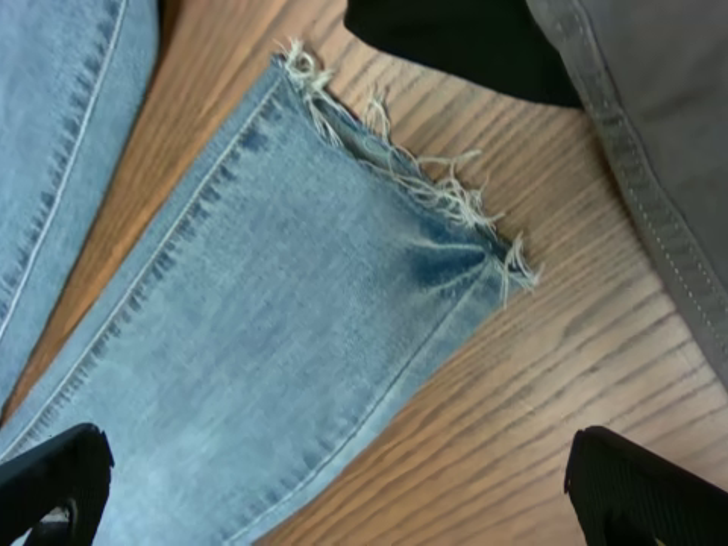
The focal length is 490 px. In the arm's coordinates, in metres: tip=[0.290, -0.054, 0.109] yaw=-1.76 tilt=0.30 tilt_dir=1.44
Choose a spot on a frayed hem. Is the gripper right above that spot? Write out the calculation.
Frayed hem: pixel (446, 194)
Where the gripper would land: (428, 236)
Offset right in the picture ≈ 0.006 m
Offset up in the picture ≈ 0.018 m
Picture right, in the arm's axes = (cos(yaw), sin(yaw)) = (cos(-1.76), sin(-1.76)) = (-0.188, -0.982)
Picture up, in the arm's axes = (-sin(yaw), cos(yaw)) = (0.982, -0.188)
Move = offset right * picture right + offset up * picture up = 0.006 * (-0.188, -0.982) + 0.018 * (0.982, -0.188) = (0.017, -0.009) m
Target = tip + move = (0.290, -0.054) + (0.017, -0.009) = (0.307, -0.063) m
Length of the move = sqrt(0.017^2 + (-0.009)^2) = 0.019 m
Lined up (within 0.02 m)? 0.019 < 0.02, so yes
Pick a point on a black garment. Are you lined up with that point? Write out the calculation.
Black garment: pixel (466, 44)
Where the gripper would land: (428, 236)
Offset right in the picture ≈ 0.008 m
Offset up in the picture ≈ 0.071 m
Picture right, in the arm's axes = (cos(yaw), sin(yaw)) = (cos(-1.76), sin(-1.76)) = (-0.188, -0.982)
Picture up, in the arm's axes = (-sin(yaw), cos(yaw)) = (0.982, -0.188)
Move = offset right * picture right + offset up * picture up = 0.008 * (-0.188, -0.982) + 0.071 * (0.982, -0.188) = (0.068, -0.021) m
Target = tip + move = (0.290, -0.054) + (0.068, -0.021) = (0.358, -0.075) m
Length of the move = sqrt(0.068^2 + (-0.021)^2) = 0.071 m
Lined up (within 0.02 m)? 0.071 >= 0.02, so no
